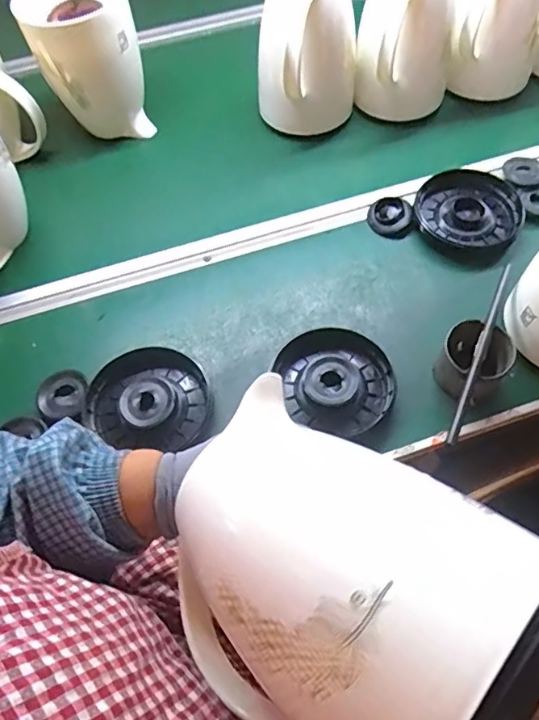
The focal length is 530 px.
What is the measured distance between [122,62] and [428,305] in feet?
1.640

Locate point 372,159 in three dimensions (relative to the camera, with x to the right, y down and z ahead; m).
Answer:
(0.156, -0.304, 0.809)

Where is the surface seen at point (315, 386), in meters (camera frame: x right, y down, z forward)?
(0.050, 0.029, 0.584)

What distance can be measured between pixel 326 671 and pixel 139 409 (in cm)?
39.4

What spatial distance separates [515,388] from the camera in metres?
0.598

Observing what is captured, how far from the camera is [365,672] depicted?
8.47 inches

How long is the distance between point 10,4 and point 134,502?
63.3 centimetres

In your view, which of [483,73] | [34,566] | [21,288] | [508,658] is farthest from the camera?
[483,73]

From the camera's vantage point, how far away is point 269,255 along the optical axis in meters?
0.697

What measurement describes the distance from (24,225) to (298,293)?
1.189 ft

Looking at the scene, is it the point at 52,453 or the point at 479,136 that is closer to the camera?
the point at 52,453

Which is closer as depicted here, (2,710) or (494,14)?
(2,710)

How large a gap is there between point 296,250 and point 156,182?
0.242 m

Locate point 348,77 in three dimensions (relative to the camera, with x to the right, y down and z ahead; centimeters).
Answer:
(11.1, -39.9, 75.5)

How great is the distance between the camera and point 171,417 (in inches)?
22.75

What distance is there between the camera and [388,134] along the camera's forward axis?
0.813 meters

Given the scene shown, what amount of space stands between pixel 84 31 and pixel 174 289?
319 mm

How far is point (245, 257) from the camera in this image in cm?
69.9

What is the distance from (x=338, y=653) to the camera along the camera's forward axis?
0.223 metres

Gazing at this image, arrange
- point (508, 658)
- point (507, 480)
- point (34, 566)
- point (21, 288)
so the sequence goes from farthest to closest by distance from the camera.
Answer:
point (21, 288) → point (507, 480) → point (34, 566) → point (508, 658)

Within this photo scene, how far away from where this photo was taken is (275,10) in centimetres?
67.9

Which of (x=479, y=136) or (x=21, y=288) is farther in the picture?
(x=479, y=136)

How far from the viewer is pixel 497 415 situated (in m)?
0.579
